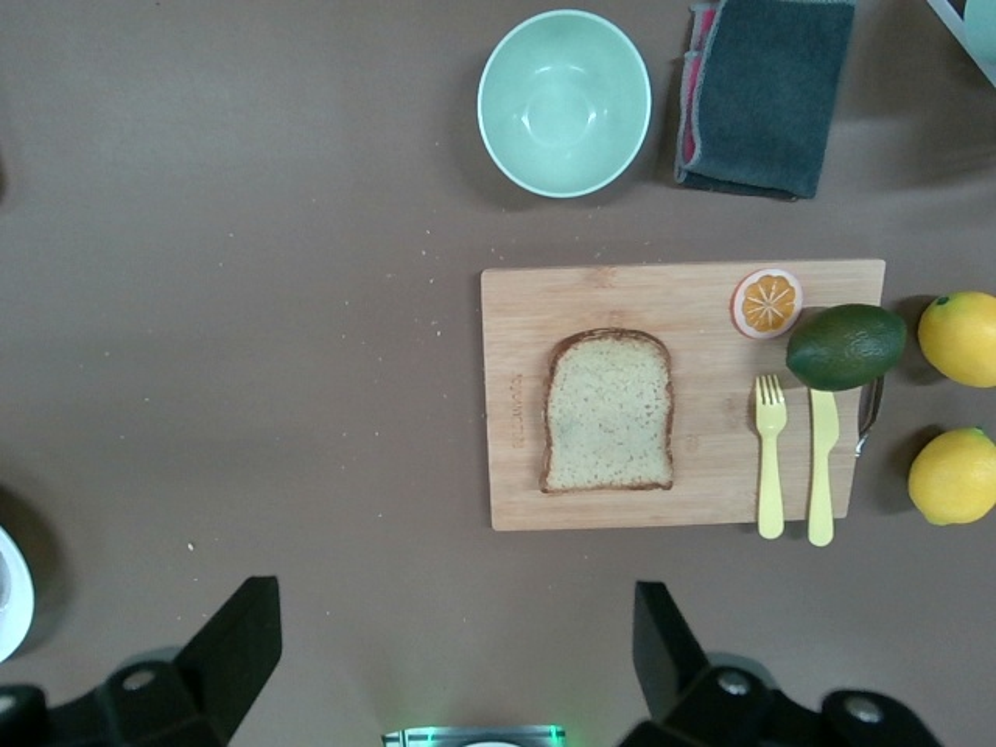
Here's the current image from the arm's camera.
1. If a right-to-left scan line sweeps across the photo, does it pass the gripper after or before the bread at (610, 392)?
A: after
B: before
A: after
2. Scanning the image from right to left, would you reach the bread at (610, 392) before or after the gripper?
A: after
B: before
B: before
